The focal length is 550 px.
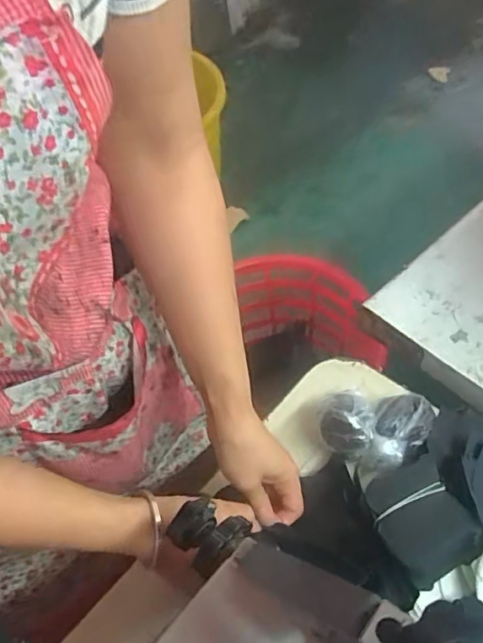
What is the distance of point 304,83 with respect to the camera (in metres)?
2.249

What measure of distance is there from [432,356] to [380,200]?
135.7 centimetres

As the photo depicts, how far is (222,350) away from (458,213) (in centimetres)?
154.0

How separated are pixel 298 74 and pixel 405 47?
15.66 inches

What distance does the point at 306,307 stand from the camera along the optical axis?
1368 millimetres

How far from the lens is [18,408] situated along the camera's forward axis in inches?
16.60

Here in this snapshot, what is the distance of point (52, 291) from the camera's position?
0.362 meters

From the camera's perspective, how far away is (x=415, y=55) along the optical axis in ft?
7.044

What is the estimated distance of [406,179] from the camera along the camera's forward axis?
6.161 ft

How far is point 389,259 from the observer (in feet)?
5.780

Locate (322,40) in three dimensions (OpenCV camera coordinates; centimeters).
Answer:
(33.8, -99.5, 230.7)

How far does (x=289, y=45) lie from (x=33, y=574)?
2267 millimetres

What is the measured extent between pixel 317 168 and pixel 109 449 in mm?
1681

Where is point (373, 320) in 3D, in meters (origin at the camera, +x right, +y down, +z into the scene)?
(0.164, 0.007, 0.657)

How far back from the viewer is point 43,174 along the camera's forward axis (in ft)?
0.974

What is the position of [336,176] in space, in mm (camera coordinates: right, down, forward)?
(337, -442, 1926)

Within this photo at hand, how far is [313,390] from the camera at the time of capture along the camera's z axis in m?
0.585
